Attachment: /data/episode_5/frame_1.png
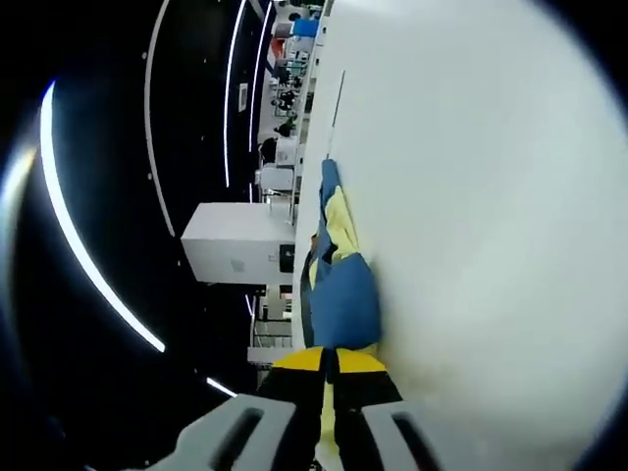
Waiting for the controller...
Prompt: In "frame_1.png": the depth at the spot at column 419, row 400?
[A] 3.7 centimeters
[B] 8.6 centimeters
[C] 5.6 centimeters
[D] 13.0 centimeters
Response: [B] 8.6 centimeters

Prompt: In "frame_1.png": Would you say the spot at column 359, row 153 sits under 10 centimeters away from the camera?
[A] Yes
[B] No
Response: [B] No

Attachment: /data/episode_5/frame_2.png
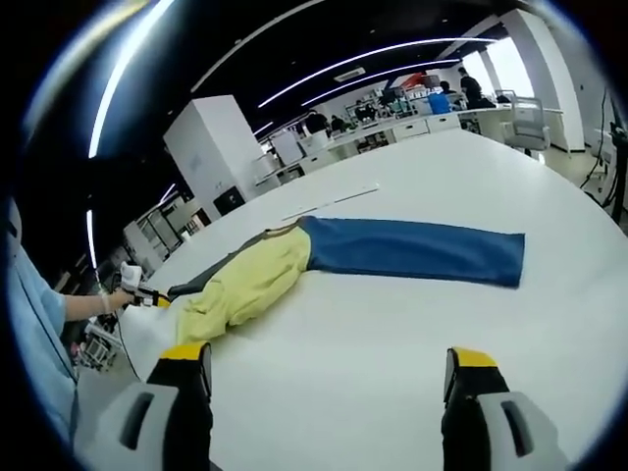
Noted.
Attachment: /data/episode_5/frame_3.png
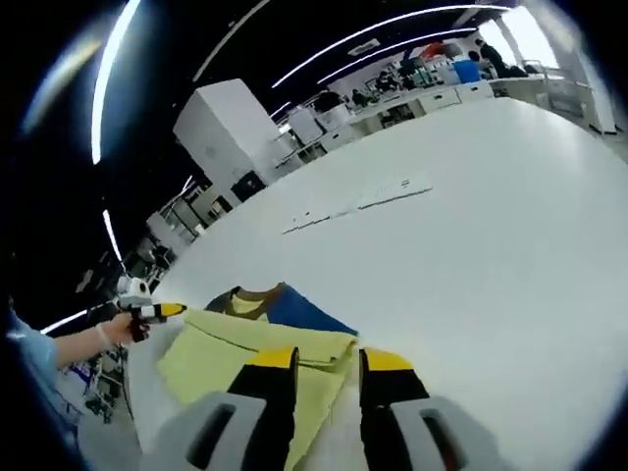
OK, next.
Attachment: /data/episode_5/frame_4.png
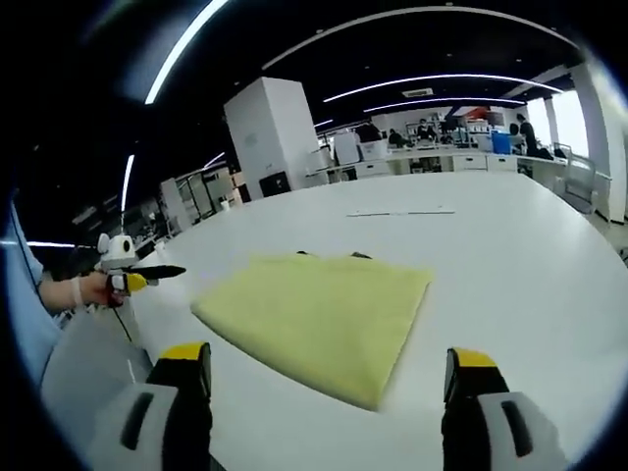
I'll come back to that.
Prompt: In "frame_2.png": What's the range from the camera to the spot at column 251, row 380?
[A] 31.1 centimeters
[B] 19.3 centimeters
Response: [B] 19.3 centimeters

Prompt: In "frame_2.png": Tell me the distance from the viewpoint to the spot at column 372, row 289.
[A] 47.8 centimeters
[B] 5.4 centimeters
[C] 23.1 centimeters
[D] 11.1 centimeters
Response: [C] 23.1 centimeters

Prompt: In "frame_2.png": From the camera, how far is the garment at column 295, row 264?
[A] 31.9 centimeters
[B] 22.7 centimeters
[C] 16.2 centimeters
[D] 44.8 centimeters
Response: [A] 31.9 centimeters

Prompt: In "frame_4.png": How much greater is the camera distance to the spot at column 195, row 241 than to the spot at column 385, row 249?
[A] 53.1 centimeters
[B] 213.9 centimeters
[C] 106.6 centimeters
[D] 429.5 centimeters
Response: [A] 53.1 centimeters

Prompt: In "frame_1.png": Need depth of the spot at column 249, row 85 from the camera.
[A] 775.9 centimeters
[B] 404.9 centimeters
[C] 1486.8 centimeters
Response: [B] 404.9 centimeters

